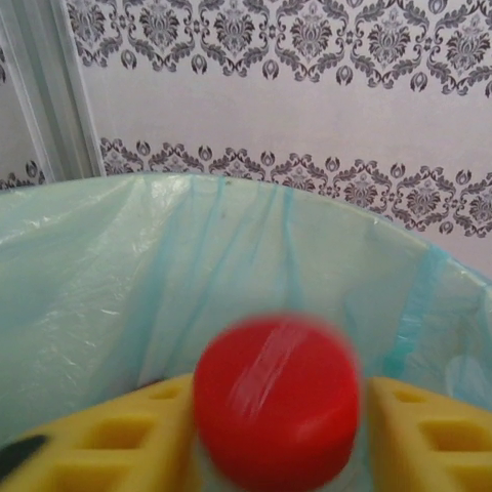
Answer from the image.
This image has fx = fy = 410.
If the bin at (x=86, y=277) were dragged vertically to the bottom of the photo, would the bottom-right quarter contain it? Answer: No
Pushed sideways the short way to the frame's border, which border does the bin at (x=86, y=277) hit, left or right? Answer: Left
